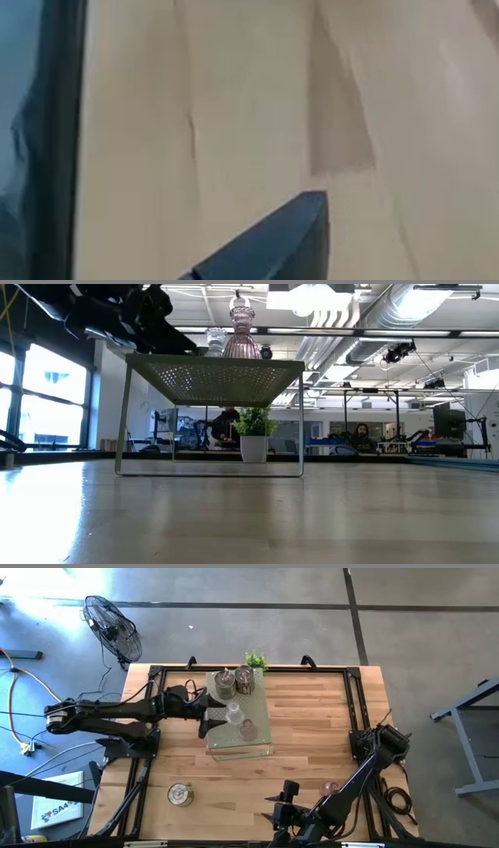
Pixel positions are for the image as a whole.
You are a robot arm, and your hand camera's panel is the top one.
Question: How far away from the viewer does point (219,50) sit in cm? Reply in plain English.
Answer: Point (219,50) lies at roughly 34.3 centimeters from the camera.

Question: how about point (463,118), is it farther than 80 centimeters from the camera
Answer: no

Question: Give me the range from the camera to point (147,60). (Unit: cm) Reply in plain English.
Answer: From the lens, point (147,60) is about 34.3 centimeters away.

Question: Along the viewing direction, how far away is point (68,244) in cm? Reply in plain English.
Answer: The distance between the lens and point (68,244) is 29.1 centimeters.

Question: Report the depth value at point (26,238). (Unit: cm) Reply in plain English.
Answer: From the viewpoint of this photo, point (26,238) is 28.5 centimeters away.

Question: how far away is point (410,201) from the camera in this shot
(Unit: cm) Reply in plain English.
Answer: The camera sees point (410,201) at a depth of 28.5 centimeters.

Question: Point (26,238) to point (219,50), how far in cm? Reply in plain English.
Answer: Point (26,238) and point (219,50) are 12.7 centimeters apart.

